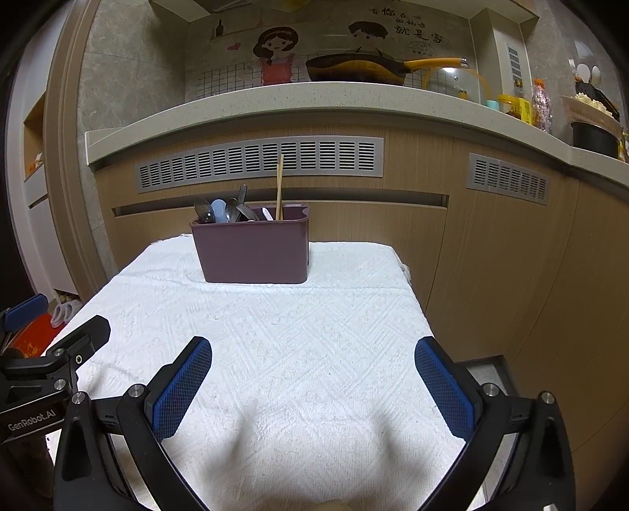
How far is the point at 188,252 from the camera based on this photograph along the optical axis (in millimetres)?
493

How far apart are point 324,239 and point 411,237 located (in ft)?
0.631

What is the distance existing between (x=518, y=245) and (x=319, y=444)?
648 mm

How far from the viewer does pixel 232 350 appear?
10.22 inches

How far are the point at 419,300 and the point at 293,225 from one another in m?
0.405

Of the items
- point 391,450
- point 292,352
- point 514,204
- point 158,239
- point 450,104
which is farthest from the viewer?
point 158,239

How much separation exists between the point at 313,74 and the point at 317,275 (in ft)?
2.010

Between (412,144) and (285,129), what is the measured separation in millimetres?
251

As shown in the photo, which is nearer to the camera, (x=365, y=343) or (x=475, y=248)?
(x=365, y=343)

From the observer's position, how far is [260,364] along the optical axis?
0.801 ft

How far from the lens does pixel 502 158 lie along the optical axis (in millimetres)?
383

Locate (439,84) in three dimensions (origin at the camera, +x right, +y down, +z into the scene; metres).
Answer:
(0.552, -0.794, 0.723)

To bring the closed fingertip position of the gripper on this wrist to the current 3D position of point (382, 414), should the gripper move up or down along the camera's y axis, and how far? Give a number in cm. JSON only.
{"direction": "down", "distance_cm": 9.8}

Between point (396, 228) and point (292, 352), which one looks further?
point (396, 228)

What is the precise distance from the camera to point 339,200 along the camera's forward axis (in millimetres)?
486

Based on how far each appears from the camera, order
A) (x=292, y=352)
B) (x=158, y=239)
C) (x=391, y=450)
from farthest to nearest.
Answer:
(x=158, y=239), (x=292, y=352), (x=391, y=450)

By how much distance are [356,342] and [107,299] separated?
0.447 metres

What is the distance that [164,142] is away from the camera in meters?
0.433

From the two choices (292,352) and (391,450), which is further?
(292,352)

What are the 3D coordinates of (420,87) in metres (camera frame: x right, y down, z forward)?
(0.455, -0.763, 0.742)

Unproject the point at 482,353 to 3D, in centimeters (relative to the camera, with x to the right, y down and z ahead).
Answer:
(59.5, 30.4, 66.1)

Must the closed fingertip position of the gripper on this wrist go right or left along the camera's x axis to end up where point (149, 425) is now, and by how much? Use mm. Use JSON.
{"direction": "left", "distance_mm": 53}

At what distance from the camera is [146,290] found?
1.189 ft

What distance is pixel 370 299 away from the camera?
13.37 inches

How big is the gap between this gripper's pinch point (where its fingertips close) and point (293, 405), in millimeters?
117

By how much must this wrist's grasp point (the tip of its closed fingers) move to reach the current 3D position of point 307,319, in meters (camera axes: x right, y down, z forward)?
(-0.008, 0.032, 0.180)

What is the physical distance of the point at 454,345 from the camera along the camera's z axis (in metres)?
0.646
